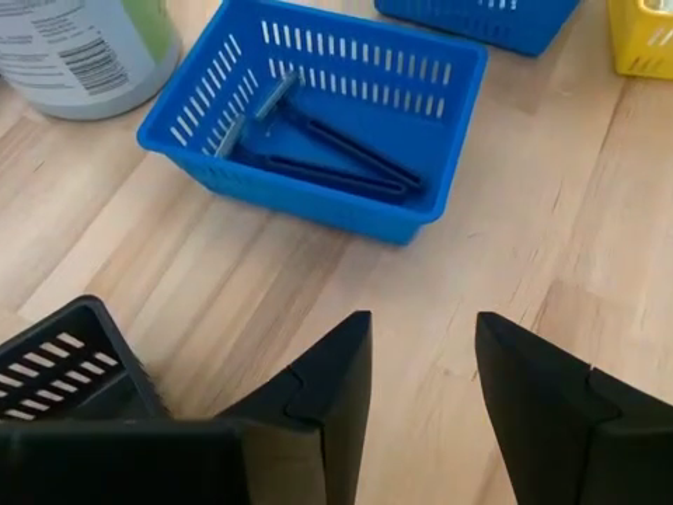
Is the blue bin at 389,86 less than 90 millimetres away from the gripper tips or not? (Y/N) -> N.
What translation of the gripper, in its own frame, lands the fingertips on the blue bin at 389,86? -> Left by 8 millimetres, up by 59 millimetres, forward by 200 millimetres.
